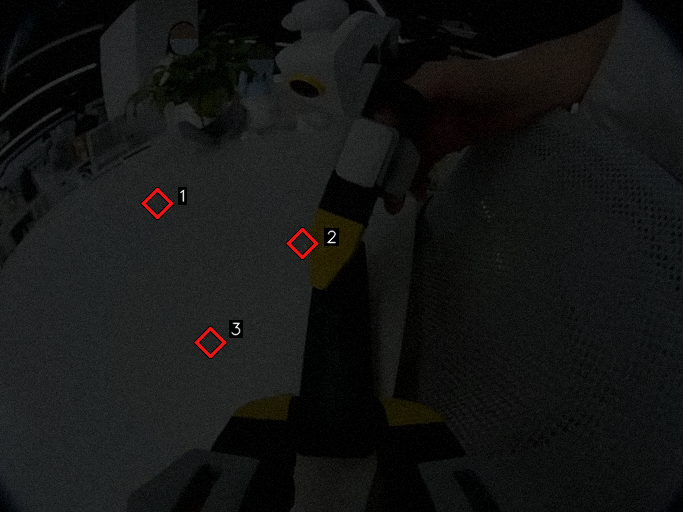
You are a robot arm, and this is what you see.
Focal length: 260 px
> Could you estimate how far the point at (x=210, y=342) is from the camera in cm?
14.3
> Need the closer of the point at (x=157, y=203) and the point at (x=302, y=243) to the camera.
point at (x=302, y=243)
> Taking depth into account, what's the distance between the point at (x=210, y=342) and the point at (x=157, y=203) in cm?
27.9
